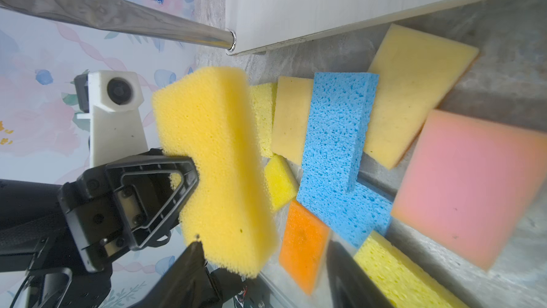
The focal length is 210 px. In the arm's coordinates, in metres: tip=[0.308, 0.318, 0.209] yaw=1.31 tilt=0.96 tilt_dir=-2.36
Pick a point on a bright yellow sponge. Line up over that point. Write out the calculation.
Bright yellow sponge: at (264, 91)
Going straight down, the gripper lands at: (395, 186)
Offset right in the picture ≈ -0.206 m
Offset up in the picture ≈ 0.111 m
Picture right, in the arm's axes = (cos(yaw), sin(yaw)) = (cos(1.31), sin(1.31)) = (0.258, 0.966)
Picture up, in the arm's axes = (-sin(yaw), cos(yaw)) = (-0.966, 0.258)
Move = offset right * picture right + offset up * picture up = -0.206 * (0.258, 0.966) + 0.111 * (-0.966, 0.258) = (-0.160, -0.170) m
Target = tip + move = (0.308, 0.318) + (-0.160, -0.170) = (0.148, 0.148) m
Length of the move = sqrt((-0.160)^2 + (-0.170)^2) = 0.233 m
Lined up before moving (within 0.02 m)? 0.233 >= 0.02, so no
